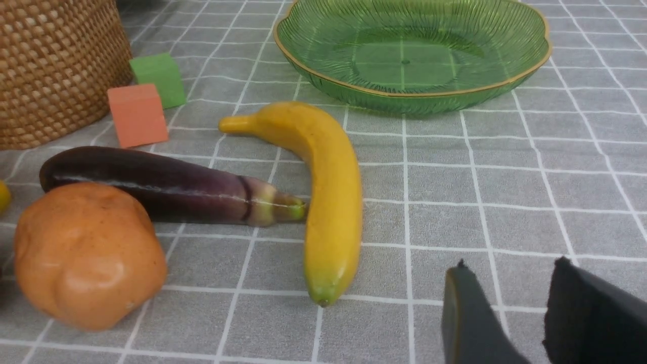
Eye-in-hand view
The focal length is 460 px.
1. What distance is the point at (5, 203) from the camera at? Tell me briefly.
Roughly 306 millimetres from the viewpoint.
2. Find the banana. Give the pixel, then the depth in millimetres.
(323, 201), 258 millimetres
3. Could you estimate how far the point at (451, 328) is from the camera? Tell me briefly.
Maybe 90 millimetres.
